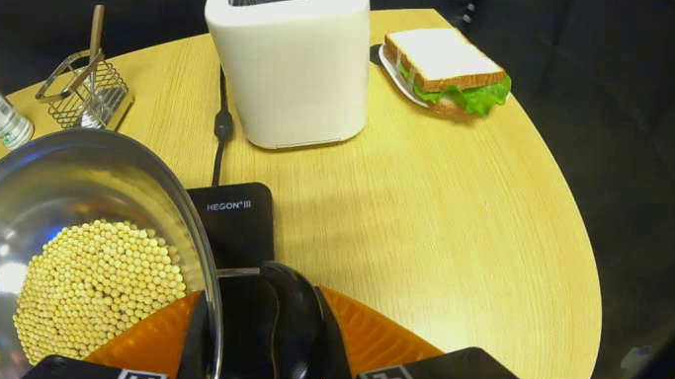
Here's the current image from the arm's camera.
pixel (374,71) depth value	36.8 centimeters.
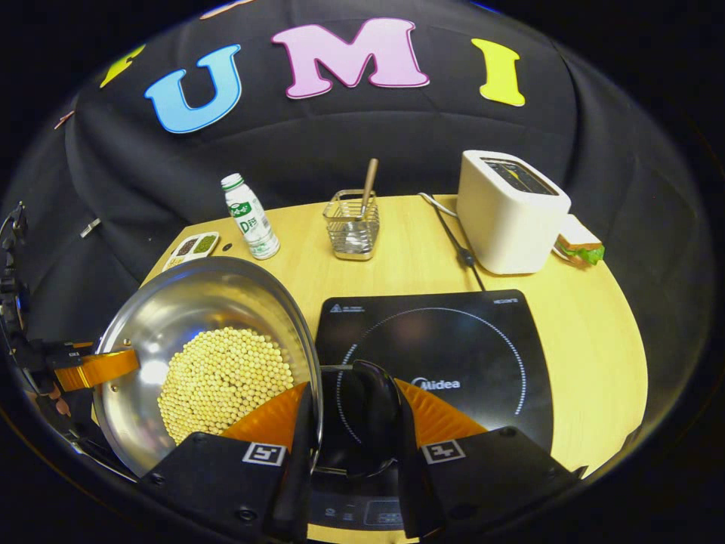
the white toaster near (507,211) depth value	27.9 centimeters.
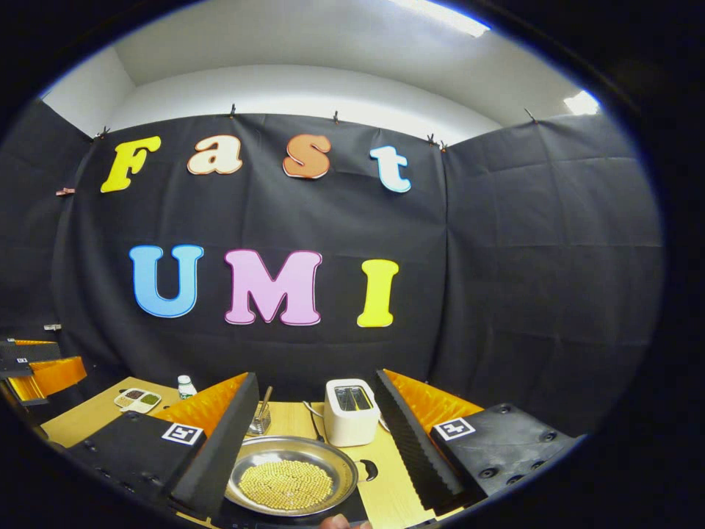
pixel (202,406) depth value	7.8 centimeters.
